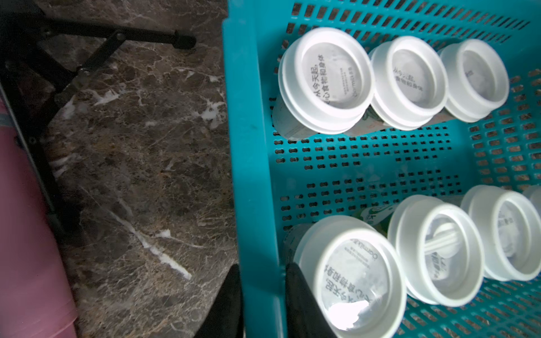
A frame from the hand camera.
Compared with the pink bottle, is the yogurt cup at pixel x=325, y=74 further right or left in the photo?
=> right
In the camera's frame, what displacement brings the pink bottle at pixel x=46, y=289 to where the basket at pixel x=320, y=176 is? Give left/right, up/down and forward/back. I need it in inches.
=> 7.7 in right, then 2.5 in up, then 2.8 in forward
Is the yogurt cup less than 1 in wide from edge to edge? Return a boolean.
=> false
In the image, should the basket at pixel x=320, y=176 move up or down to reach the yogurt cup?
=> up
